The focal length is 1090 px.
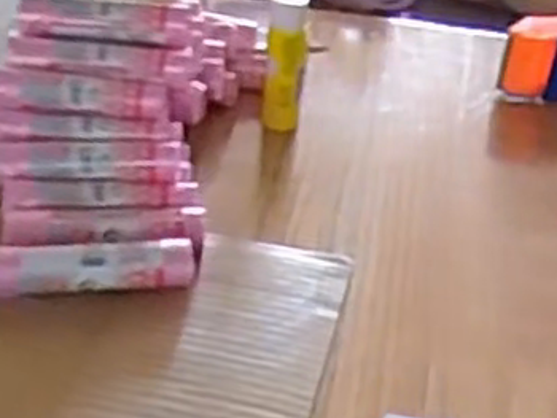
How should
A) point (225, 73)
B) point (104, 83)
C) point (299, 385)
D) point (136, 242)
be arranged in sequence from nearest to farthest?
point (299, 385)
point (136, 242)
point (104, 83)
point (225, 73)

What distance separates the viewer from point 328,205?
0.780 metres

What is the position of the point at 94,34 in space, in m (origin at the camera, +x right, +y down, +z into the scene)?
(-0.127, -0.121, 0.760)

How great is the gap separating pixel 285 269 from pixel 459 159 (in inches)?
9.09

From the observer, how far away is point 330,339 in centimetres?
63.7

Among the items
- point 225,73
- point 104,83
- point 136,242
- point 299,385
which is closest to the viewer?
point 299,385

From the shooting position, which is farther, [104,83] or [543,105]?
[543,105]

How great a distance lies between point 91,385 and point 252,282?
127mm

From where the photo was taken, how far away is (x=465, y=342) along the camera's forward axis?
0.657 m

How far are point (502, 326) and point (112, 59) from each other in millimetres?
314

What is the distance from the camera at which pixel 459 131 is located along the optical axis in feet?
2.893

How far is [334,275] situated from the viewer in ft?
2.249

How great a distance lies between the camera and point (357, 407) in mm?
600

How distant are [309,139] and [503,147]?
0.162 m

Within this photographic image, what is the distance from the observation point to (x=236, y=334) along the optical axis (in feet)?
2.060

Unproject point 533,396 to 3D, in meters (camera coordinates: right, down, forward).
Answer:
(0.149, 0.110, 0.630)

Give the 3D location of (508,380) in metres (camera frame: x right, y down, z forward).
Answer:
(0.136, 0.102, 0.639)

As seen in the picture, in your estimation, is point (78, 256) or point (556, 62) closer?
point (78, 256)

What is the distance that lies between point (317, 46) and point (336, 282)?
0.357 m

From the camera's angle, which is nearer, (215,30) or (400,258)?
(400,258)

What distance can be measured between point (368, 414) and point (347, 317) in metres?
0.081

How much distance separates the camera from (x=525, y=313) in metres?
0.678

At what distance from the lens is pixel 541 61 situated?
886 millimetres
